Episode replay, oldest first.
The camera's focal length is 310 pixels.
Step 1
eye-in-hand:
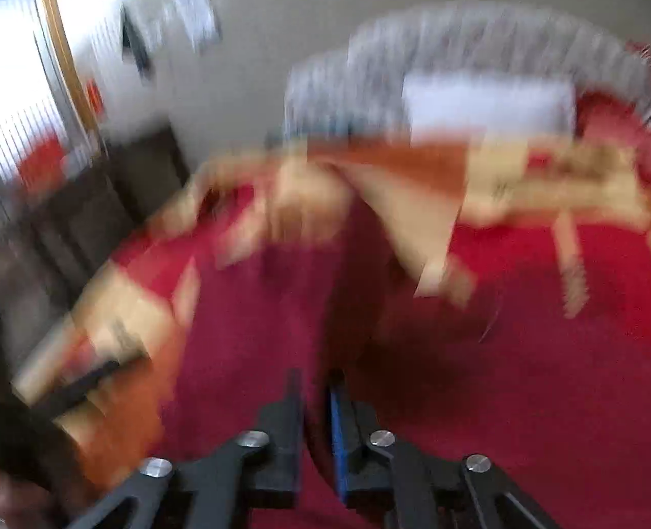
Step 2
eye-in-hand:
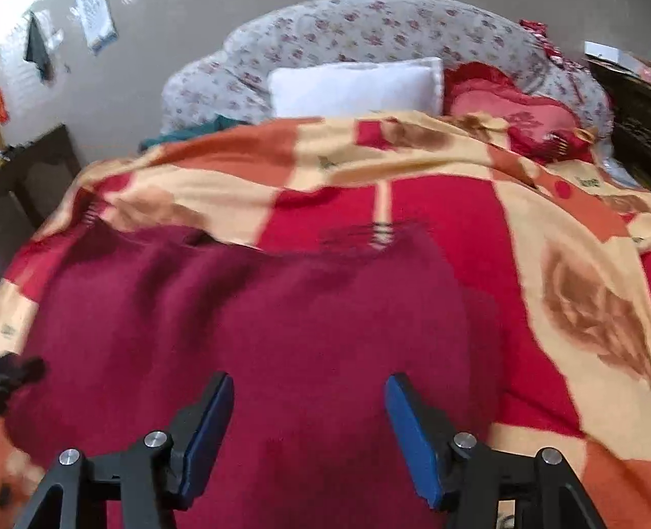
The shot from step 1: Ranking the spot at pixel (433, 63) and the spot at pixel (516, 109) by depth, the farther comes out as the spot at pixel (433, 63).
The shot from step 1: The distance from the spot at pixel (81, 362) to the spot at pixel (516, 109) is 841 millimetres.
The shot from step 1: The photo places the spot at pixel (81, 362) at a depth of 278 millimetres.
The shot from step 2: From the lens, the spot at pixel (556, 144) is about 462 millimetres away.
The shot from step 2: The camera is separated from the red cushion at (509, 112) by 557 millimetres.
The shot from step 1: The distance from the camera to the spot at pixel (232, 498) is 52 millimetres.
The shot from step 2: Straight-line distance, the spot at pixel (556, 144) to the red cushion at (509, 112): 145 millimetres.
